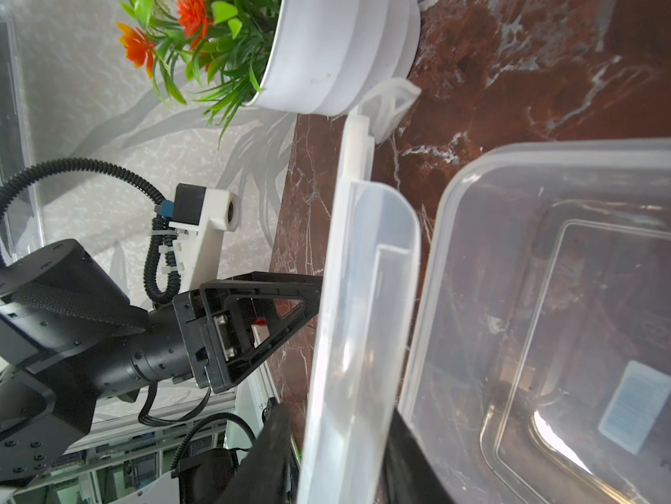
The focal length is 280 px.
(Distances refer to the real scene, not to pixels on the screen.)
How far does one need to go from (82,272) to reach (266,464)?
20.6 cm

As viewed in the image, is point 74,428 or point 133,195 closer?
point 74,428

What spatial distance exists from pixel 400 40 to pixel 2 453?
380 millimetres

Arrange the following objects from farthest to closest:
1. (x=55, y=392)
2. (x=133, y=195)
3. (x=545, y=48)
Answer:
(x=133, y=195) → (x=55, y=392) → (x=545, y=48)

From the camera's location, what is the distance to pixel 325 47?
17.9 centimetres

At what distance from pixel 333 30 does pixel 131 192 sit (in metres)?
0.424

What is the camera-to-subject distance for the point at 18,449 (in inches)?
7.31

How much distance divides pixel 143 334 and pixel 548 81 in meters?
0.298

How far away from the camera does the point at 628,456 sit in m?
0.123

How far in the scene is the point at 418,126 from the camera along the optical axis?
0.733 feet

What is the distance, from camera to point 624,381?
0.406ft

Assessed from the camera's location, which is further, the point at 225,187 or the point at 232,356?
the point at 225,187

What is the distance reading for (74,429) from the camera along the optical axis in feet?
0.651

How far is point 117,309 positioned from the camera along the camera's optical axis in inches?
7.86

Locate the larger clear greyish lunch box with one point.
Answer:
[591,305]

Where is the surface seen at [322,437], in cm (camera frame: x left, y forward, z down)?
(0.4, 8.5, 5.2)

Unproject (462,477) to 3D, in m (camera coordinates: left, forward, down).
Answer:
(-0.084, 0.188, 0.139)

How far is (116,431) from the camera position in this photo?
24.61 inches
